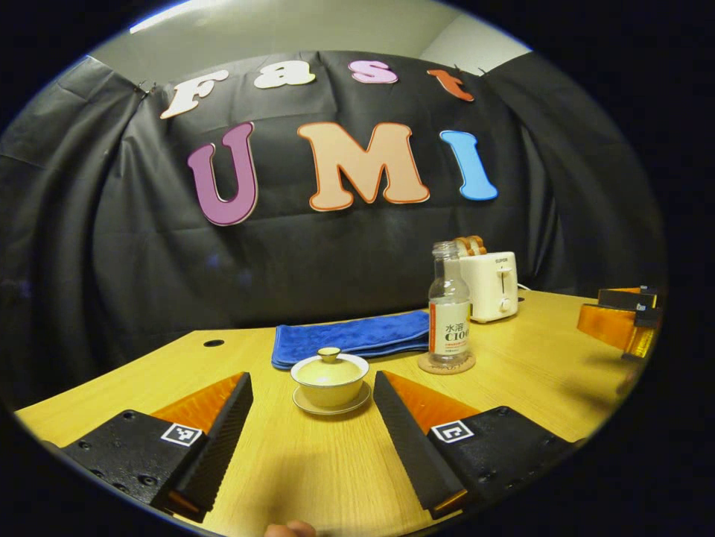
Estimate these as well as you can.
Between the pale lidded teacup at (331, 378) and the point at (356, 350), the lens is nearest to the pale lidded teacup at (331, 378).
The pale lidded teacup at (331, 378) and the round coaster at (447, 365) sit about 17.9 cm from each other.
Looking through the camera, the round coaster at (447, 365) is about 29.6 cm away.
